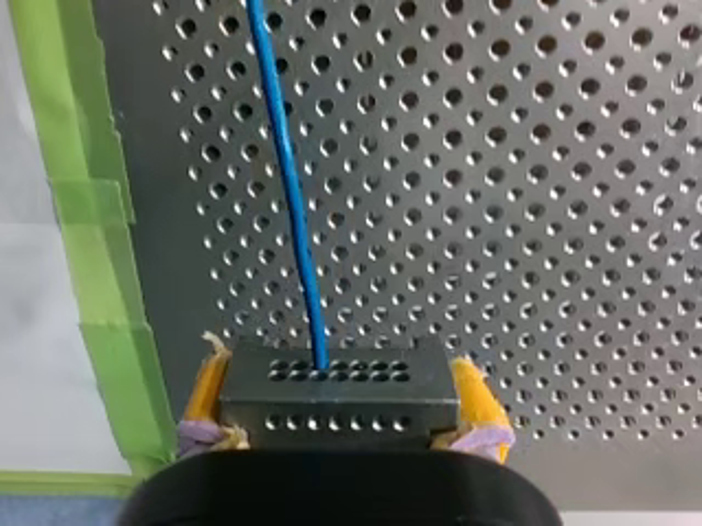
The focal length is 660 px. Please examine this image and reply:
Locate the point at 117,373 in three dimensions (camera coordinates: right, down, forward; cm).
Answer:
(-14.6, 6.9, 40.7)

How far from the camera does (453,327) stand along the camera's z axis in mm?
372

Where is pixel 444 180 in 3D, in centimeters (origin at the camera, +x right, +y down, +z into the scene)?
(4.6, -4.1, 33.1)

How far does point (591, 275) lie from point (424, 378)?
0.259 m

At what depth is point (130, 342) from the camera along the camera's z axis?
0.395m

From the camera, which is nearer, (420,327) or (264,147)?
(264,147)

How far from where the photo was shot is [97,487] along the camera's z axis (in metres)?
0.470

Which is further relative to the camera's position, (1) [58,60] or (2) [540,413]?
(2) [540,413]

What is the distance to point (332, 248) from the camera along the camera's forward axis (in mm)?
354

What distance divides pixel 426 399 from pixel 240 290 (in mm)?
273

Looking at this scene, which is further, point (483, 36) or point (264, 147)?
point (264, 147)

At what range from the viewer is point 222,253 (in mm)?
360

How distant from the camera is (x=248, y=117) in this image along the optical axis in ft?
1.064

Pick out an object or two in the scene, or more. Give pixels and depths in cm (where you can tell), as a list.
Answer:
- dark perforated connector (334,389): 11.4 cm
- blue cable (288,187)

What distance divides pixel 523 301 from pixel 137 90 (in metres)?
0.226

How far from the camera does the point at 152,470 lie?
44.9cm

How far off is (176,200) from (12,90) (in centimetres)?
9.5

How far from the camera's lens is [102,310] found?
15.16 inches
